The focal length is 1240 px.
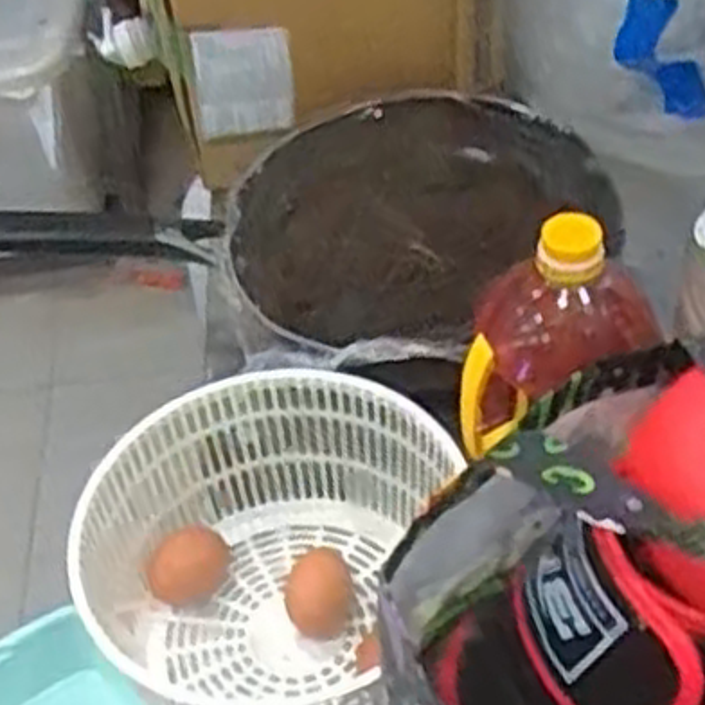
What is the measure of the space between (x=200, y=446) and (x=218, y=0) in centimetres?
40.2

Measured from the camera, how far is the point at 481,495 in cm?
54.2

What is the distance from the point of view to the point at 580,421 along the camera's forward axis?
569 mm

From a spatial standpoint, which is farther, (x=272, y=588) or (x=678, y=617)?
(x=272, y=588)

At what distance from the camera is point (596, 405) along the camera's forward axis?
22.33 inches

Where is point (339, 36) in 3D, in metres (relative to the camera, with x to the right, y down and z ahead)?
(-0.011, -0.262, 1.025)

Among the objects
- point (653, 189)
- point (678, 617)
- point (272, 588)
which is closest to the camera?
point (678, 617)

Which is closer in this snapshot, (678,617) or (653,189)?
(678,617)

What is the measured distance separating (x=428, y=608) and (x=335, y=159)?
0.492m

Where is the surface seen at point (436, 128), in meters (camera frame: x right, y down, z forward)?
(0.068, -0.182, 1.003)

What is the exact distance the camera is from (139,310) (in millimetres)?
2039

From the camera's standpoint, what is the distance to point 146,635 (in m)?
0.809

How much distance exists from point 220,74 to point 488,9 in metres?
0.231

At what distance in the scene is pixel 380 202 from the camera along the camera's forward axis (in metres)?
1.008

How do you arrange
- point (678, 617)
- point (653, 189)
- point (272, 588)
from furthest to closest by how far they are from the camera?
point (653, 189), point (272, 588), point (678, 617)

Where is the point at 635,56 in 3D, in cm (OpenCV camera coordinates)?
(22.2, -23.2, 97.0)

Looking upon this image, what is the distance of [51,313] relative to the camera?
6.914 feet

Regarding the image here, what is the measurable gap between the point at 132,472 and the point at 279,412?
0.328 ft

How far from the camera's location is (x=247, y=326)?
0.941 m

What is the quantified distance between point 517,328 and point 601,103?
379 mm

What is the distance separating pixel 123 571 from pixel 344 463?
159mm

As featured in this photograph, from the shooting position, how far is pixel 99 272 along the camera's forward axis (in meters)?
2.067
